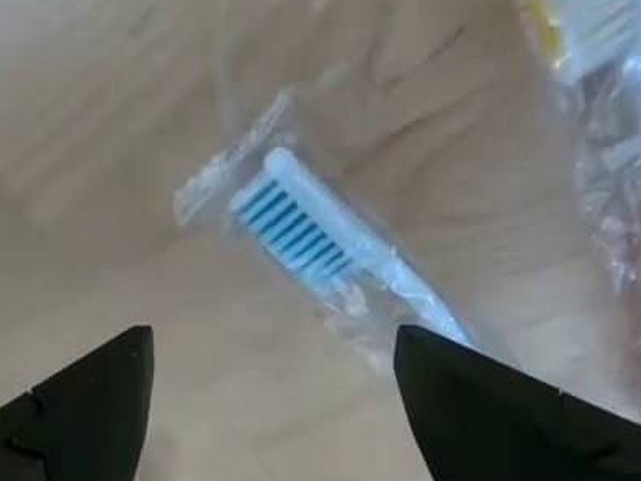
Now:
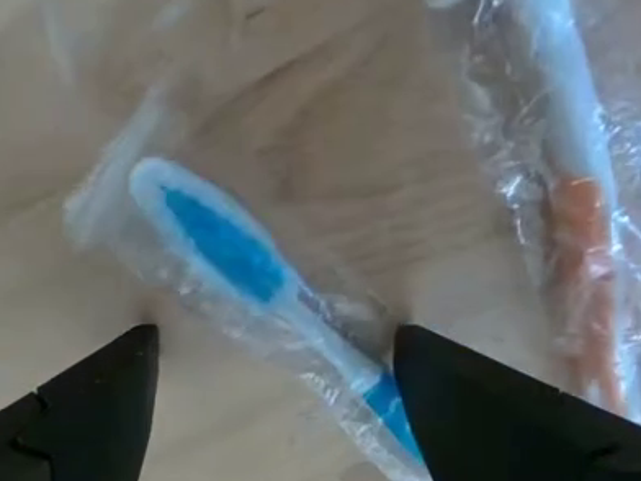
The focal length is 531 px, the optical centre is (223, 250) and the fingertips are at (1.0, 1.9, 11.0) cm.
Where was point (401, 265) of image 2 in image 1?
[497, 278]
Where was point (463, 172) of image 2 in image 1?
[563, 207]
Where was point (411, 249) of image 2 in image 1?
[508, 265]
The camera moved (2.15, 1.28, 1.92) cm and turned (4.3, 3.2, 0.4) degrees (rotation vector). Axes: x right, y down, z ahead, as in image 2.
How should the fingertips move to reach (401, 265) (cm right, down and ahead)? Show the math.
Same point in image 1: (497, 278)
Lens distortion: small
Without the rotation = (497, 278) rotated by (-4.3, -3.2, -0.4) degrees = (462, 315)
Disparity in x = 462 - 401 = 61 px
Pixels from centre = 462 - 223 = 239 px
Depth = (focal length * move right - pixels from centre * move ahead) / disparity = (531 * 2.15 - 239 * 1.92) / 61 = (1141.65 - 458.88) / 61 = 682.77 / 61 = 11.2 cm
Right of the camera = (x - centre x) * depth / focal length = (401 - 223) * 11.2 / 531 = 3.8 cm
Down from the camera = (y - centre y) * depth / focal length = (265 - 250) * 11.2 / 531 = 0.3 cm
From the fingertips = (right, down, depth) - fingertips = (3.8, 0.3, 11.2) - (1.0, 1.9, 11.0) = (2.8, -1.6, 0.2) cm
Between the fingers? maybe
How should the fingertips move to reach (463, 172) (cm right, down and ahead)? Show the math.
Same point in image 1: (563, 207)
Lens distortion: small
Without the rotation = (563, 207) rotated by (-4.3, -3.2, -0.4) degrees = (521, 246)
Disparity in y = 246 - 172 = 74 px
Pixels from centre = 246 - 250 = -4 px
Depth = (focal length * move down - pixels from centre * move ahead) / disparity = (531 * 1.28 - (-4) * 1.92) / 74 = (679.68 - (-7.68)) / 74 = 687.36 / 74 = 9.3 cm
Right of the camera = (x - centre x) * depth / focal length = (463 - 223) * 9.3 / 531 = 4.2 cm
Down from the camera = (y - centre y) * depth / focal length = (172 - 250) * 9.3 / 531 = -1.4 cm
From the fingertips = (right, down, depth) - fingertips = (4.2, -1.4, 9.3) - (1.0, 1.9, 11.0) = (3.2, -3.3, -1.7) cm
Between the fingers? no
